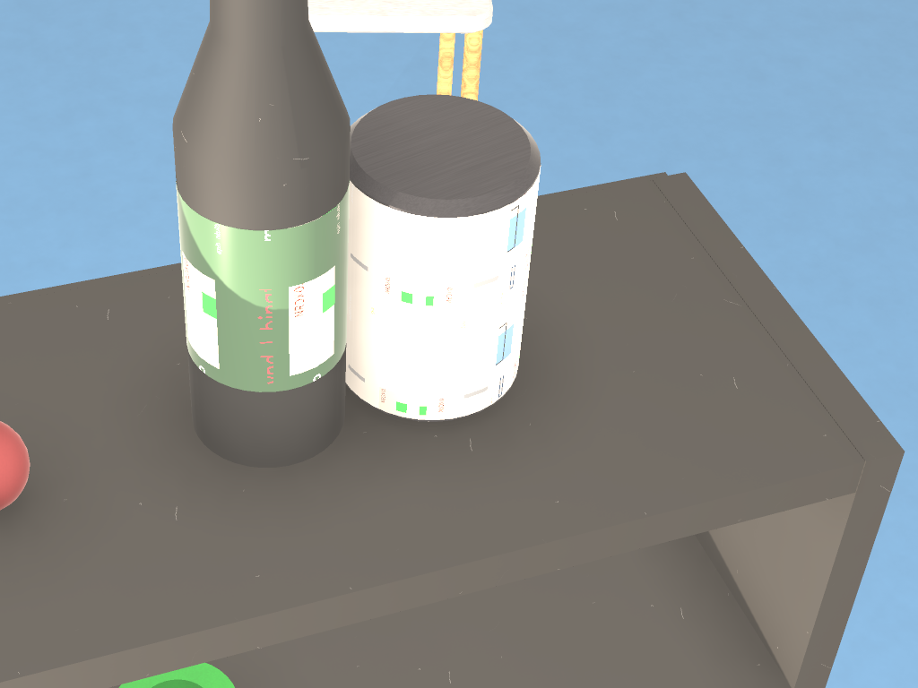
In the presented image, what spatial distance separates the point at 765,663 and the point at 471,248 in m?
0.28

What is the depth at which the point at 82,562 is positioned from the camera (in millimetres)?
602

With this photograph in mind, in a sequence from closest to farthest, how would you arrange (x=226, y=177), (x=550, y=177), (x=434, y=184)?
1. (x=226, y=177)
2. (x=434, y=184)
3. (x=550, y=177)

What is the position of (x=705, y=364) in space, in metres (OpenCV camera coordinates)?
(0.103, 0.008, 0.700)

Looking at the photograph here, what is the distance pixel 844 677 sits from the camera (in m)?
2.28

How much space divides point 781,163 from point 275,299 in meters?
2.69

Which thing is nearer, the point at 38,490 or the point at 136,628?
the point at 136,628

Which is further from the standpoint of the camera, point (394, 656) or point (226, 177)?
point (394, 656)

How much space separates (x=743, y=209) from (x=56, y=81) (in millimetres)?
1324

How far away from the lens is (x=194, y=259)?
23.09 inches

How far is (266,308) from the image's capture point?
1.930ft

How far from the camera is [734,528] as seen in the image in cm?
78.6

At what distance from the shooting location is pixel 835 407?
2.247 feet

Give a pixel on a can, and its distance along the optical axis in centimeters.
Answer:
(437,255), 60.4 centimeters

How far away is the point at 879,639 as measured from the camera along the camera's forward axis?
91.86 inches

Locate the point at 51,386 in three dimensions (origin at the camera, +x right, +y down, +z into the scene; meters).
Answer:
(-0.162, 0.017, 0.668)

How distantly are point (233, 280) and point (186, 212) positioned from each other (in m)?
0.03

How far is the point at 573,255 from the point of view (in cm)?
74.9
